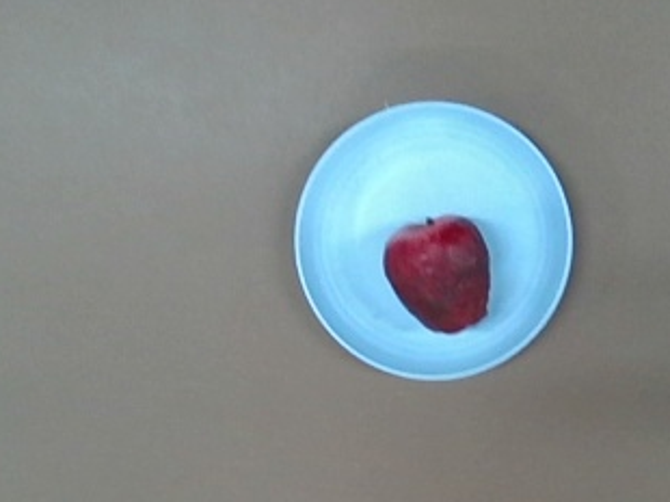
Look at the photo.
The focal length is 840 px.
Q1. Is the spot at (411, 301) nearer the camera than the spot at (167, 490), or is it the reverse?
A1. the spot at (411, 301)

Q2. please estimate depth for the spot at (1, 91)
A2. 65.7 cm

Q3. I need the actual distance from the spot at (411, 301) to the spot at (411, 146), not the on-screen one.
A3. 11.5 cm

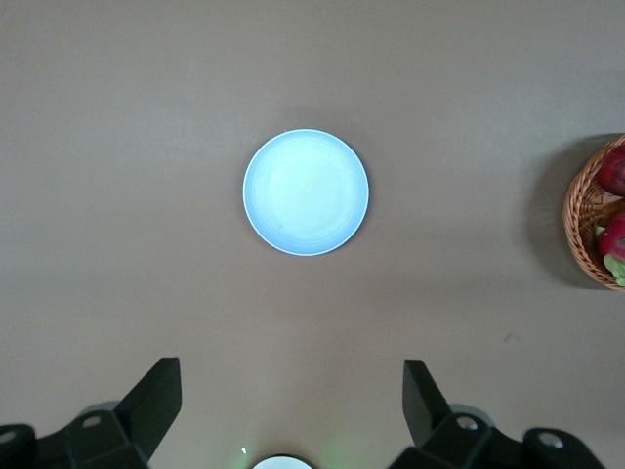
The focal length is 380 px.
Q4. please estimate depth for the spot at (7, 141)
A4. 62.4 cm

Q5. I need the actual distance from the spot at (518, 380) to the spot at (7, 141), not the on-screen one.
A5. 96.3 cm

